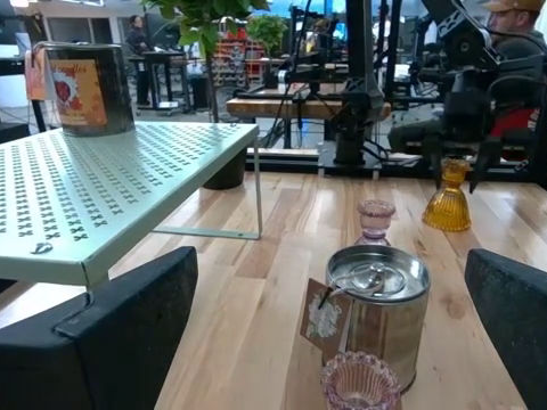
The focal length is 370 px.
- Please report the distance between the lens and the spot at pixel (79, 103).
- 39.6 cm.
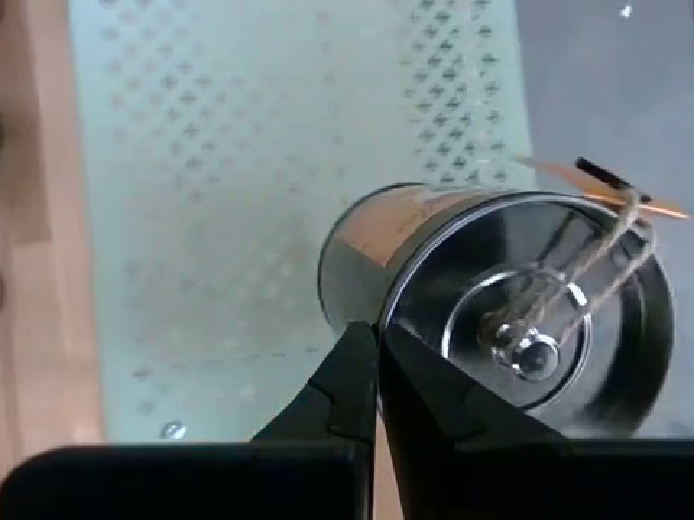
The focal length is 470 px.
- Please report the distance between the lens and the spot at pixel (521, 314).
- 11.5 cm.
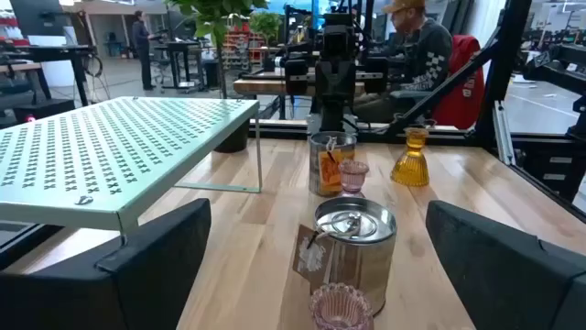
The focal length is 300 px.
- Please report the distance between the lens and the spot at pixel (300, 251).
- 26.6 cm.
